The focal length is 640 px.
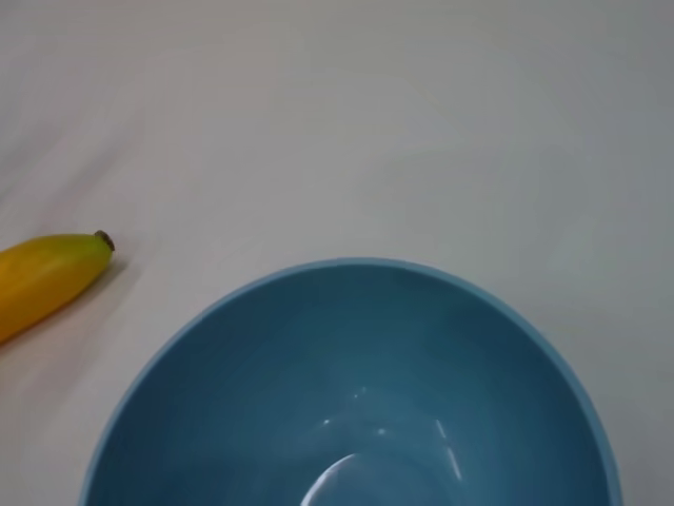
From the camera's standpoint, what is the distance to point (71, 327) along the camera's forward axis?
0.370 metres

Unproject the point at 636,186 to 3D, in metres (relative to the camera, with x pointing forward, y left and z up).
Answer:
(0.322, -0.146, 0.034)

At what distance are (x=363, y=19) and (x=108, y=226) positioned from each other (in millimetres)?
227

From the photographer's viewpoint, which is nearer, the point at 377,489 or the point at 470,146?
the point at 377,489

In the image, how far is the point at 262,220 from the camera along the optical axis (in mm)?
376

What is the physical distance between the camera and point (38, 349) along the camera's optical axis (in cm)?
36.8

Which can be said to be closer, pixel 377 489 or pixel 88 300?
pixel 377 489

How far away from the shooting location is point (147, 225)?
1.310ft

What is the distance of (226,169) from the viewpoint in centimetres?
40.9

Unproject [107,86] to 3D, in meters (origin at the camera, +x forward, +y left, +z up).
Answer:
(0.493, 0.181, 0.128)

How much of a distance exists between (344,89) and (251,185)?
0.302 ft

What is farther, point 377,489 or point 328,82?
point 328,82

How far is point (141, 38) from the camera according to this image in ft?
1.703

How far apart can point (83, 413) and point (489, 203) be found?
24.0cm

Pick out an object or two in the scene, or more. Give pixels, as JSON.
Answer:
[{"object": "bowl", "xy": [358, 390]}]

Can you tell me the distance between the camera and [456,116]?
382mm

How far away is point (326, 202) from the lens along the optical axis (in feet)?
1.215

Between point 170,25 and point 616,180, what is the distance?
36.8 cm
